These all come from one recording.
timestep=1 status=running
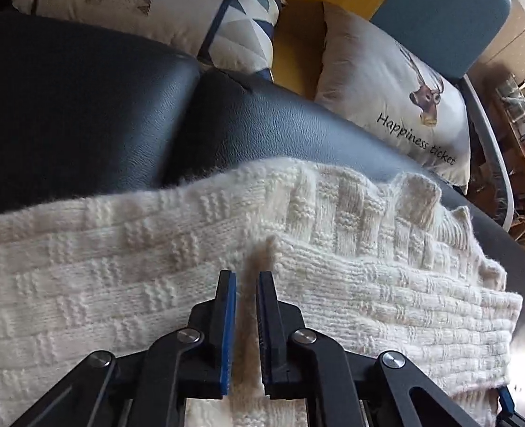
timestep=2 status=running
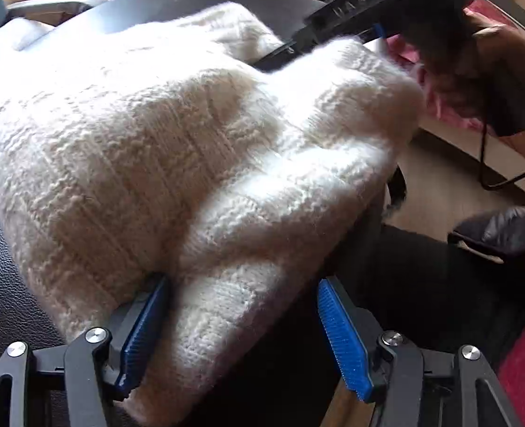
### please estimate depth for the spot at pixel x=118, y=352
2.6 inches

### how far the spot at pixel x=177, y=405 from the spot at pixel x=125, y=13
20.6 inches

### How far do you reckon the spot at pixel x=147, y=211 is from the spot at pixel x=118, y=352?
2.2 inches

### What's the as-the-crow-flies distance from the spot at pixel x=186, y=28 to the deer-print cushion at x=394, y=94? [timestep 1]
16.6 inches

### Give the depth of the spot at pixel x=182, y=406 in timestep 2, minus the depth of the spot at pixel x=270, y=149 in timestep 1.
-4.1 inches

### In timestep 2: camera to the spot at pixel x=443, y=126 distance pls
34.0 inches

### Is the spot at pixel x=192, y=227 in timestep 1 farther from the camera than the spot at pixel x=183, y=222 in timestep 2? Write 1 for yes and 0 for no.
1

